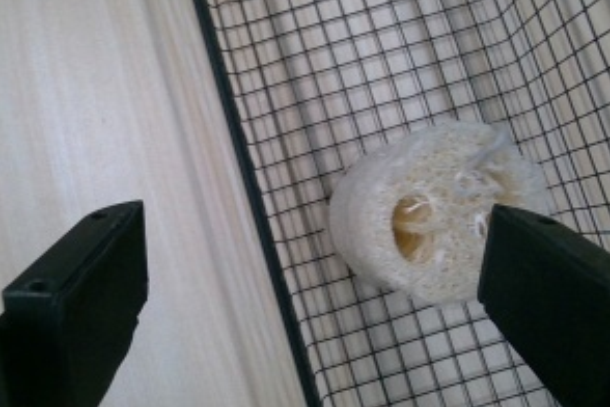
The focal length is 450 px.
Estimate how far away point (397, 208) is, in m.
0.154
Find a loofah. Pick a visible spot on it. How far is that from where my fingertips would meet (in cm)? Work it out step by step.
Where the fingertips would meet: at (304, 219), depth ≈ 11.2 cm
Loofah: at (418, 194), depth ≈ 14.9 cm
Forward = object depth - fingertip depth = 14.9 - 11.2 = 3.7 cm
Right of the fingertips ≈ 4.0 cm
Down from the fingertips ≈ -0.6 cm
Distance = √(forward² + right² + down²) = √(3.7² + 4.0² + (-0.6)²) = 5.5 cm
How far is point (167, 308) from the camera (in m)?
0.231
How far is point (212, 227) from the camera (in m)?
0.234
